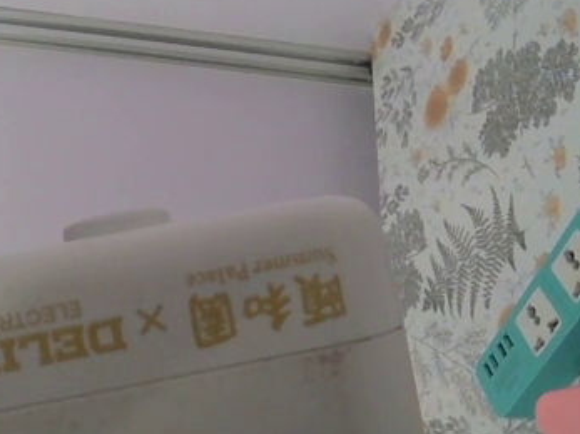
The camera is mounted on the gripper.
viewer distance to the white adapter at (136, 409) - 3 inches.
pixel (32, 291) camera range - 3 inches.
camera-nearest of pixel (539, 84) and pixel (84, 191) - Pixel (539, 84).
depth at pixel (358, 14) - 33 inches.
